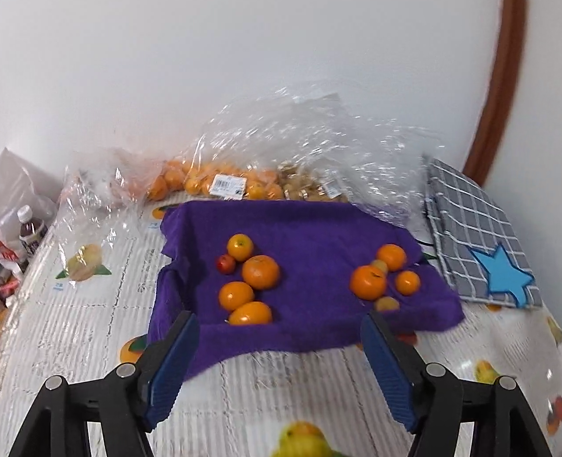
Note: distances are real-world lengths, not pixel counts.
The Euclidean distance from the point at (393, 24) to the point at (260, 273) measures five hundred forty-three millimetres.
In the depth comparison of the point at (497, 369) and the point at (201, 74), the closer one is the point at (497, 369).
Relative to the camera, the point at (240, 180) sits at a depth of four hundred forty-three millimetres.
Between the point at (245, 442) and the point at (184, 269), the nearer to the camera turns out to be the point at (245, 442).
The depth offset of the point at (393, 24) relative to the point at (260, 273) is one hundred nine millimetres.
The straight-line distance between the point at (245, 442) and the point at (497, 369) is three hundred twenty millimetres.
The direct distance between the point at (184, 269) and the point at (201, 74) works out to three hundred fifty-eight millimetres.
